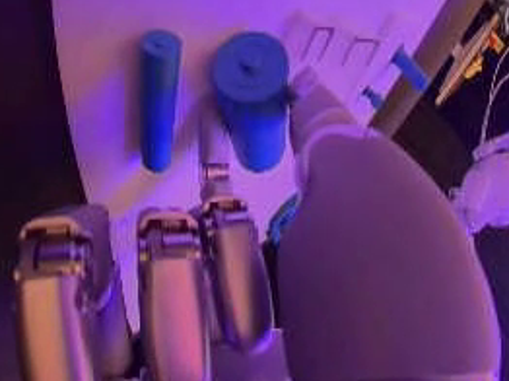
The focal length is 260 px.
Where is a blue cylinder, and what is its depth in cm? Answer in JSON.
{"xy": [162, 51], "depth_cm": 7.8}
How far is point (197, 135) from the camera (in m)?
0.140
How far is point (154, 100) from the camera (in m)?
0.086
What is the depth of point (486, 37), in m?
1.222
